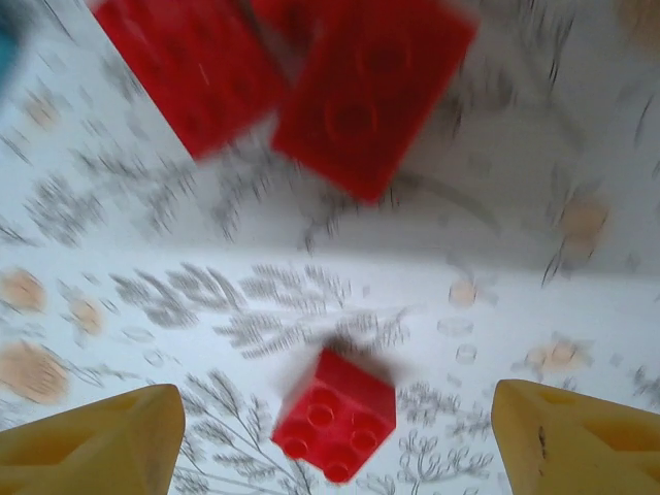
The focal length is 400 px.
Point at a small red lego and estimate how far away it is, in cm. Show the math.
Pixel: (384, 59)
Edge pixels: (312, 47), (426, 115)
Size in pixels = √((426 − 312)² + (115 − 47)²) = 133 px
Physical size ≈ 3.2 cm
Depth = focal length × physical size ÷ size in pixels = 400 × 3.2 ÷ 133 = 9.6 cm
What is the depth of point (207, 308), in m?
0.15
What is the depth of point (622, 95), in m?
0.11
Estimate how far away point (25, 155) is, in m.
0.14
